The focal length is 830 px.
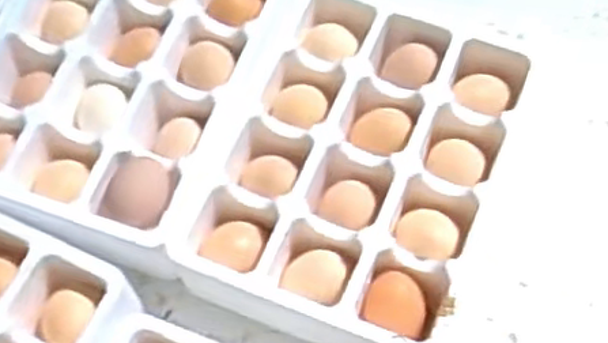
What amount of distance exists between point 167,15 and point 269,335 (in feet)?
0.792

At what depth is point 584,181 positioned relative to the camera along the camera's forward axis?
620mm

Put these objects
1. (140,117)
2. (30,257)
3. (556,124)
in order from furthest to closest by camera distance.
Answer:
(556,124)
(140,117)
(30,257)

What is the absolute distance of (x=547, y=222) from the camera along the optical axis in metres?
0.603

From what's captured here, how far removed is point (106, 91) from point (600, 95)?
381 mm

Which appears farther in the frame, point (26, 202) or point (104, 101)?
point (104, 101)

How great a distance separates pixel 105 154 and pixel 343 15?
205mm

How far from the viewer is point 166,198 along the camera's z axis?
54.9 centimetres

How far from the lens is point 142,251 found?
0.528m

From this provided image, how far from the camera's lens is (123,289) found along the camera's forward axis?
1.687 feet

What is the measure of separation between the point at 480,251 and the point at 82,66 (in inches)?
12.41

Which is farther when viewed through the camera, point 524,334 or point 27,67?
point 27,67

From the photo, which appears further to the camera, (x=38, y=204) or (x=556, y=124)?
(x=556, y=124)

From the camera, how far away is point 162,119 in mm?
595

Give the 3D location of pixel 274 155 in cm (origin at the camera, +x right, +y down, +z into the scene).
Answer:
(-2.1, -1.1, 57.9)

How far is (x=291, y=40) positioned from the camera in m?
0.593

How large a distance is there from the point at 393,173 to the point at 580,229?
0.156 meters

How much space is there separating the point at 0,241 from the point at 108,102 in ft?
0.408

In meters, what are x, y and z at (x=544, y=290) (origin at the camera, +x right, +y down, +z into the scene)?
(0.170, 0.084, 0.583)

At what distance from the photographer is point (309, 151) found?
1.839 ft

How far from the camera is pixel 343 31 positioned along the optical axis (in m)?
0.628

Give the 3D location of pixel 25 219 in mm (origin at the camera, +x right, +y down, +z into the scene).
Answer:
(-179, 31, 531)

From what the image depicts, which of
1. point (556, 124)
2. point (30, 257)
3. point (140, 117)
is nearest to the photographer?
point (30, 257)
